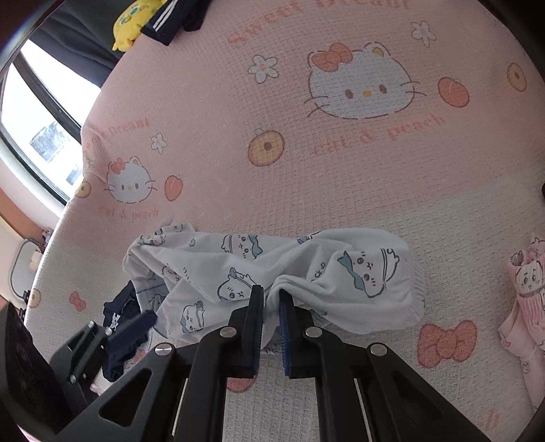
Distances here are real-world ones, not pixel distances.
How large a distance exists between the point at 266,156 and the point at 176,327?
0.889ft

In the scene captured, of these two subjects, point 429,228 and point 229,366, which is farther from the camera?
point 429,228

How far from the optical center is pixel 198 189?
40.8cm

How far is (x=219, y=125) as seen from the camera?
1.136ft

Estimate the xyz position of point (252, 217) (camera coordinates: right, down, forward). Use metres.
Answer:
(-0.029, -0.026, 0.289)

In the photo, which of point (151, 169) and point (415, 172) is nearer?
point (415, 172)

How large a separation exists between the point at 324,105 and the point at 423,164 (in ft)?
0.557

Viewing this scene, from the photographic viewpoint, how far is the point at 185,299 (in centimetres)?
17.9

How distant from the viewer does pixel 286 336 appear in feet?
0.264

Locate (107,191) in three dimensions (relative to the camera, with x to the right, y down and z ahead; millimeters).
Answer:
(-464, -128, 454)

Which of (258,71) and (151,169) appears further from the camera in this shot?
(151,169)

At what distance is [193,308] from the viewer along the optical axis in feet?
0.574

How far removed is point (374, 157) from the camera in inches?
9.13

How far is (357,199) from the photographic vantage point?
0.715 ft

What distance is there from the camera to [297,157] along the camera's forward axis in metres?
0.294

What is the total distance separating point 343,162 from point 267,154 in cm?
12.3

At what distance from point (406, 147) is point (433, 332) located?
0.216m
